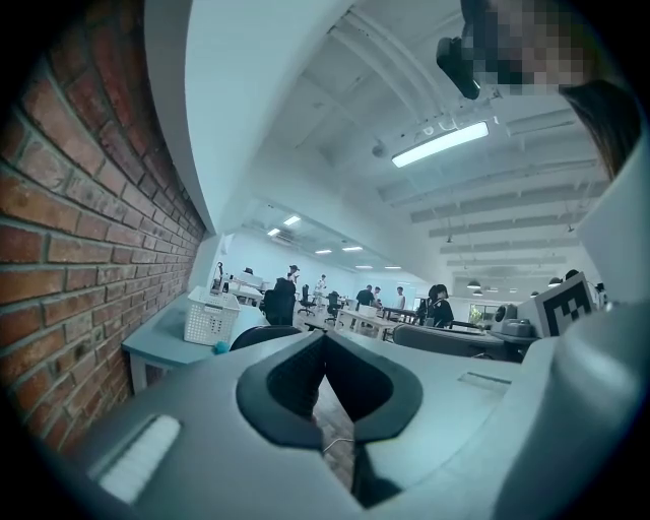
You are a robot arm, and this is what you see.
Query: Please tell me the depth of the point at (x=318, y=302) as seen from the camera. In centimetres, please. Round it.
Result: Approximately 543 centimetres.
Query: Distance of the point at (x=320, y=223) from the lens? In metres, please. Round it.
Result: I'd estimate 2.48 metres.
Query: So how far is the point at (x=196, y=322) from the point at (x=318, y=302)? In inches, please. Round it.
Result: Somewhere around 201 inches.
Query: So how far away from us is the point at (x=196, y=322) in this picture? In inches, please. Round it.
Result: Depth: 21 inches.
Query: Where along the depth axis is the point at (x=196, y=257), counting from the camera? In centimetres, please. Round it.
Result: Close to 137 centimetres.
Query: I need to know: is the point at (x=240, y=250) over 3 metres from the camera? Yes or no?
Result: Yes
